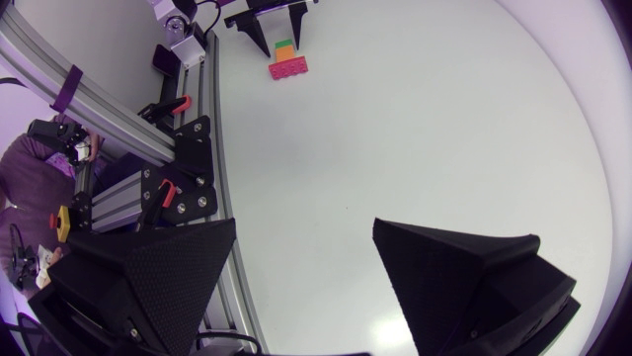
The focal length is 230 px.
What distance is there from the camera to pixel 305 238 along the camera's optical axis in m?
0.278

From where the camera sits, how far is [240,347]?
198 millimetres

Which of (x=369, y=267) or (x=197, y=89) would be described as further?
(x=197, y=89)

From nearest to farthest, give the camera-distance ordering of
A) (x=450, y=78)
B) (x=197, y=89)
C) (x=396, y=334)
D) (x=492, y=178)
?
1. (x=396, y=334)
2. (x=492, y=178)
3. (x=450, y=78)
4. (x=197, y=89)

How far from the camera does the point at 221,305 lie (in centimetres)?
22.9

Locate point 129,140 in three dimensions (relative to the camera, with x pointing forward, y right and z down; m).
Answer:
(0.181, -0.187, -0.027)

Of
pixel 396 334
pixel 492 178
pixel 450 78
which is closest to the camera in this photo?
pixel 396 334

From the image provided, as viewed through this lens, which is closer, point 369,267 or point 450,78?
point 369,267

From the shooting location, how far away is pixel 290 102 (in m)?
0.352

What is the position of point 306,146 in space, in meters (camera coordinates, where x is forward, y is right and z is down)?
(0.320, -0.002, -0.028)

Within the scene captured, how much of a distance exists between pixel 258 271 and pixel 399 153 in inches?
9.81

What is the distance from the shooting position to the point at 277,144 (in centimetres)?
33.0

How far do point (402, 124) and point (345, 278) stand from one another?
22.6 cm

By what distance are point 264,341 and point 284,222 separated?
177mm

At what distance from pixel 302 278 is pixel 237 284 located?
8.3 centimetres

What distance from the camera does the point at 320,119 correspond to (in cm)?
33.1

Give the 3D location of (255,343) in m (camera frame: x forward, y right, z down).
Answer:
(0.158, -0.049, 0.165)

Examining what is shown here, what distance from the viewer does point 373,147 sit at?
11.82 inches

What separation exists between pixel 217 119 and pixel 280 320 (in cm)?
32.6

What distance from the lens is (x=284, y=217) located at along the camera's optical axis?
0.293 meters

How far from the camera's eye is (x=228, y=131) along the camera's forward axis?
35.8 centimetres

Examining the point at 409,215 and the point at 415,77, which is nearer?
the point at 409,215

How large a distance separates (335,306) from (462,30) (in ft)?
1.922
